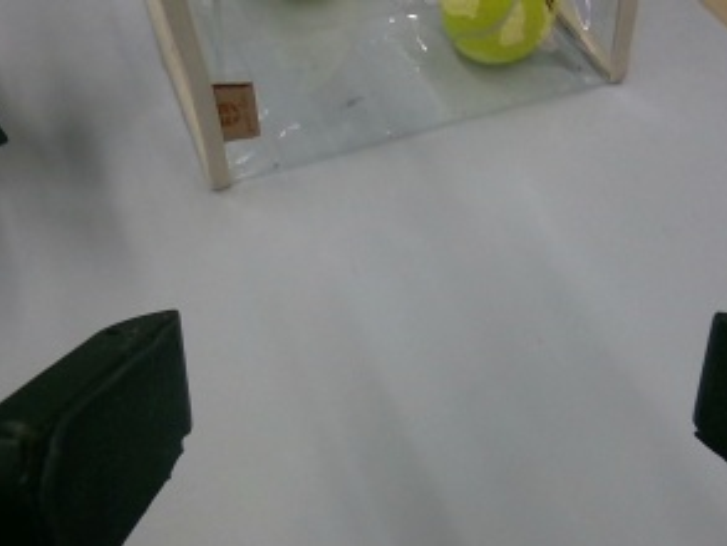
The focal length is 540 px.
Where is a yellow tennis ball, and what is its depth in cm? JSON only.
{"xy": [497, 31], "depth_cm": 30.2}
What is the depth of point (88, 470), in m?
0.062
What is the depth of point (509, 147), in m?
0.297
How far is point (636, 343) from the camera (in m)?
0.242
